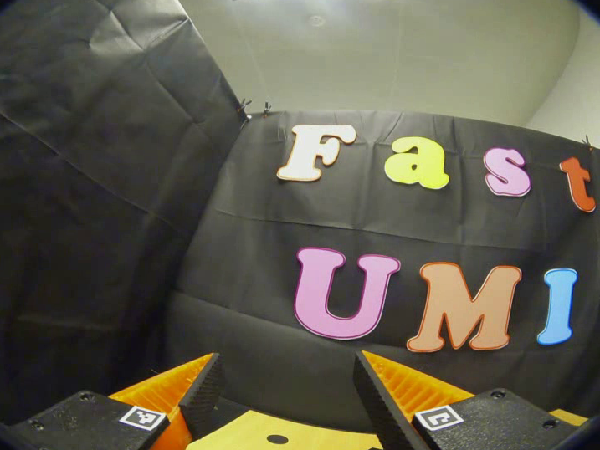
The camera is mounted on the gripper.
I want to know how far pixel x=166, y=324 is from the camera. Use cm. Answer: 77.8 cm
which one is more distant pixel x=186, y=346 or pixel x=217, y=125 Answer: Pixel x=217, y=125
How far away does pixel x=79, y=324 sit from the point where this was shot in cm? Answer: 43.0 cm
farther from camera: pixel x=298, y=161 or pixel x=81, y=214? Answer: Pixel x=298, y=161
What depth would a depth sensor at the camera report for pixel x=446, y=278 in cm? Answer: 65.3 cm
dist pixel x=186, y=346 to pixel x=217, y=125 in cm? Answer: 98.1 cm
